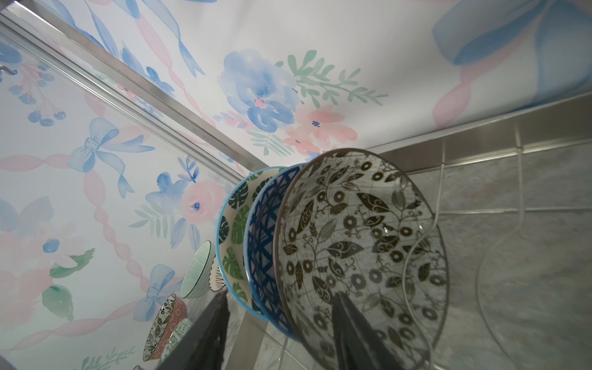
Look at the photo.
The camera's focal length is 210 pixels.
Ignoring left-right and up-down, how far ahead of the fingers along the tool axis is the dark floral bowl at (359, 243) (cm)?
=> roughly 6.5 cm
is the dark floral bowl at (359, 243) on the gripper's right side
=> yes
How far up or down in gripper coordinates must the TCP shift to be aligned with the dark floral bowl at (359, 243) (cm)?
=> 2.6 cm down
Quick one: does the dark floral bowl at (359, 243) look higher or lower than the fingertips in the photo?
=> higher
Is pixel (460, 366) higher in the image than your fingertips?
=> no
